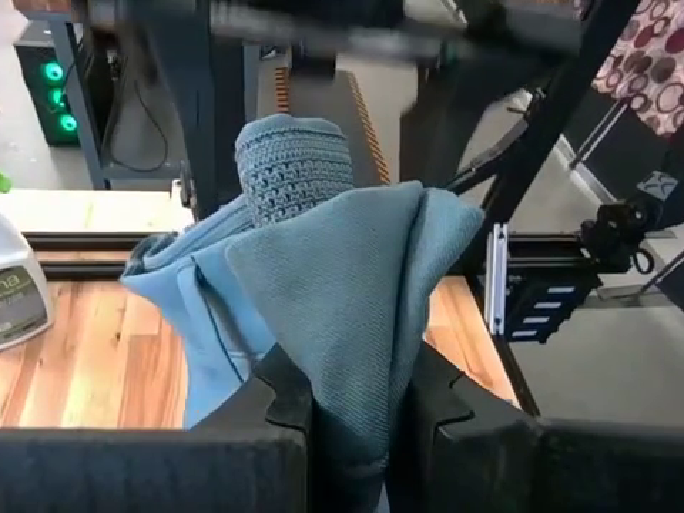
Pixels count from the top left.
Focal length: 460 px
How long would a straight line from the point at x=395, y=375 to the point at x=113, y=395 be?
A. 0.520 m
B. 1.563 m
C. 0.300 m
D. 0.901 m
A. 0.520 m
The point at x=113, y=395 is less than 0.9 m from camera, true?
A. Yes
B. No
A. Yes
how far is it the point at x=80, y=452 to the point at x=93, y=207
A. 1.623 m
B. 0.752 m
B. 0.752 m
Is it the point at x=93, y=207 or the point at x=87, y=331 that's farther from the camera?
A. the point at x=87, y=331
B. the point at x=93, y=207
B. the point at x=93, y=207
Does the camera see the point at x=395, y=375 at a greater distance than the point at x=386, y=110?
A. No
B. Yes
A. No
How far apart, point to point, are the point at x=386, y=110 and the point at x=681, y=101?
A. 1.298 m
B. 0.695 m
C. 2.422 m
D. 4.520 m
A. 1.298 m
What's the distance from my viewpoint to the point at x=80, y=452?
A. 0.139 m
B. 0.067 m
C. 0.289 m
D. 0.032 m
D. 0.032 m
